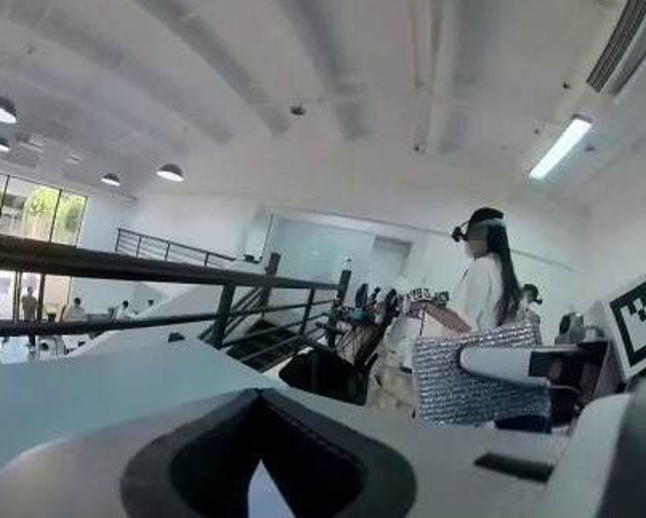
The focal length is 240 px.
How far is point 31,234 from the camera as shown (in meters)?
2.964

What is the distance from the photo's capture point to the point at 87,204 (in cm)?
421.9

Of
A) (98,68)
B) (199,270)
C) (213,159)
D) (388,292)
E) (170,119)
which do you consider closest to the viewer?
(199,270)

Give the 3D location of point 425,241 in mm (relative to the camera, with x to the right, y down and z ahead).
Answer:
(1809, -312, 4344)

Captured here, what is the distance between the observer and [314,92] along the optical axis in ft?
10.695

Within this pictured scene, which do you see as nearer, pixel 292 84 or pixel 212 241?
pixel 292 84

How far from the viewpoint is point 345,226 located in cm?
525.8

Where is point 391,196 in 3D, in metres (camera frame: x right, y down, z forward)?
(1.143, -1.013, 4.036)

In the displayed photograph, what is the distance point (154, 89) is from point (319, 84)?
2.661m

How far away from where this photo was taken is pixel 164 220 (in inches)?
197.62

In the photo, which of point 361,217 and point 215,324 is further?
point 361,217

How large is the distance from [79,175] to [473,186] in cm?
809.8

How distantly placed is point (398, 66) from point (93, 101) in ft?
16.026

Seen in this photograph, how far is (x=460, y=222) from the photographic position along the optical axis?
12.402ft

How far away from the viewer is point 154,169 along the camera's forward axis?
5.107 meters

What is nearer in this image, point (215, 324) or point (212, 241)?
point (215, 324)

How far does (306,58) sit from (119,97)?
10.772 ft

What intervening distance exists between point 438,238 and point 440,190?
0.757 m

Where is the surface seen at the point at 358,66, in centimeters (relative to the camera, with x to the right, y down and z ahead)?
(56.4, -237.8, 269.0)

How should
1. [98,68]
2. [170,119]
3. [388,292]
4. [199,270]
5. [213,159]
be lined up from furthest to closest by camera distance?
[213,159] → [170,119] → [98,68] → [388,292] → [199,270]

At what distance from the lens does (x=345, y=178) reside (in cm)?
421.4

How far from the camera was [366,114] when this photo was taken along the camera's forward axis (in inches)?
141.48

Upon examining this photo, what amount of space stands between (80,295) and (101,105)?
4.406m
